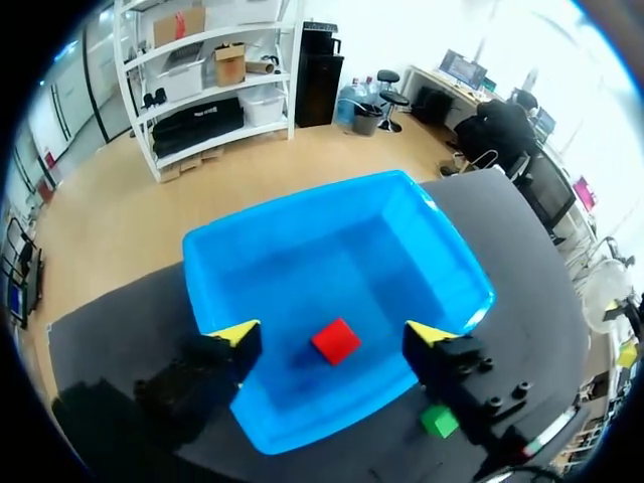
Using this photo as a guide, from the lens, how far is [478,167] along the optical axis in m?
1.298

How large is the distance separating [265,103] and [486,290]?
5.136 ft

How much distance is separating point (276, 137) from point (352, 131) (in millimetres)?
680

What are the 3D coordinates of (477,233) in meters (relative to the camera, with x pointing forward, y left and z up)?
(0.288, -0.239, 0.020)

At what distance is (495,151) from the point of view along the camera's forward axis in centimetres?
109.6

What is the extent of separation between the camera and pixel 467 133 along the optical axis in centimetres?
123.0

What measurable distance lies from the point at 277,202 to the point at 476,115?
74.96 inches

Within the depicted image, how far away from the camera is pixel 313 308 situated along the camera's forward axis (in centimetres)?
19.3

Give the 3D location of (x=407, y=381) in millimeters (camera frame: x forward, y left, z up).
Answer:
(109, -48, -87)

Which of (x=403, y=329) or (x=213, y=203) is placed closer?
(x=403, y=329)

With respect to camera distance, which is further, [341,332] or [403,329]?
[403,329]

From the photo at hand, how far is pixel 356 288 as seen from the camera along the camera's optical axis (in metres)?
0.211

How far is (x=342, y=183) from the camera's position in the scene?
18.3cm

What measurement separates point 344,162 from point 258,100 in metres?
0.796

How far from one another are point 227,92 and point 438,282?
181.8cm

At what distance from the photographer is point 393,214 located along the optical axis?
245 millimetres

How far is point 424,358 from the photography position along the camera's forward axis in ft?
0.243

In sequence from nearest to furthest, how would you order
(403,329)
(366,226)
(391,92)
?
(403,329) < (366,226) < (391,92)

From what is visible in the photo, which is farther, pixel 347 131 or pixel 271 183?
pixel 347 131

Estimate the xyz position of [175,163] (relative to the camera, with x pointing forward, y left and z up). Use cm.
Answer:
(115.9, 114.8, 60.9)

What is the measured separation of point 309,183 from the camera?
126.3cm

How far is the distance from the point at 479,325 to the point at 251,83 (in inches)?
58.94

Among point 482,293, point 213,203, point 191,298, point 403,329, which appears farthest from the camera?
point 213,203
